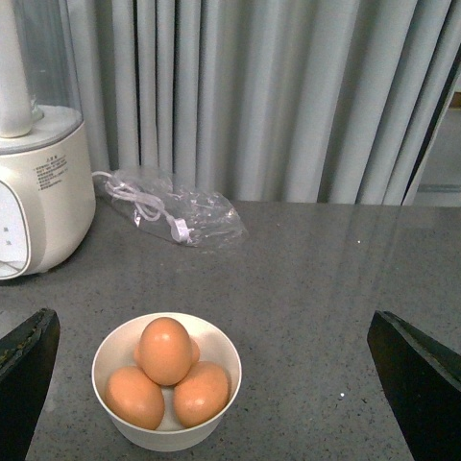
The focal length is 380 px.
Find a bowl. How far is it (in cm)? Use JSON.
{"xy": [114, 352], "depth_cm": 32.7}
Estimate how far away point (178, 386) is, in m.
0.296
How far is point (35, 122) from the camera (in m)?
0.433
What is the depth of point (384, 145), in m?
0.621
